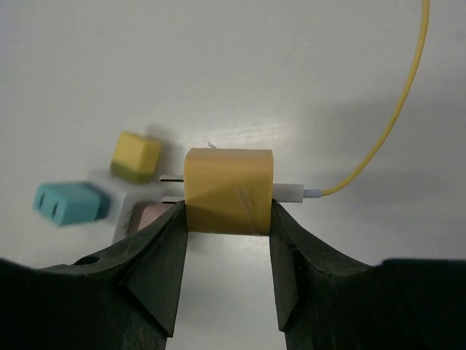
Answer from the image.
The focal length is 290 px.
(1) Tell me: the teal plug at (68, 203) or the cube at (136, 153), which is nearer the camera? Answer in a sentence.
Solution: Of the teal plug at (68, 203) and the cube at (136, 153), the lower depth value goes to the teal plug.
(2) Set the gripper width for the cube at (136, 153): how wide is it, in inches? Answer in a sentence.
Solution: The true width of the cube at (136, 153) is 1.8 inches.
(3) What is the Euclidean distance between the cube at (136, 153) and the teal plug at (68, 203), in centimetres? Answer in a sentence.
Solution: Between the cube at (136, 153) and the teal plug at (68, 203), the distance is 8.1 centimetres.
